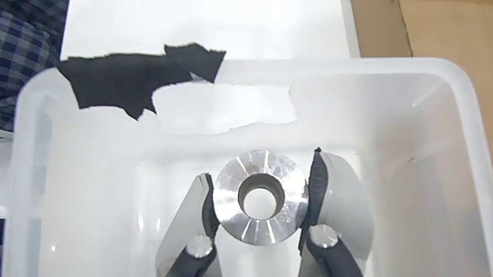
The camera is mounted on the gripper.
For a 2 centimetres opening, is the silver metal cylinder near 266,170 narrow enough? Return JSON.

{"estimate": false}

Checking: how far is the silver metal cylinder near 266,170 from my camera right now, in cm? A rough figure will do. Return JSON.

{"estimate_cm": 12}

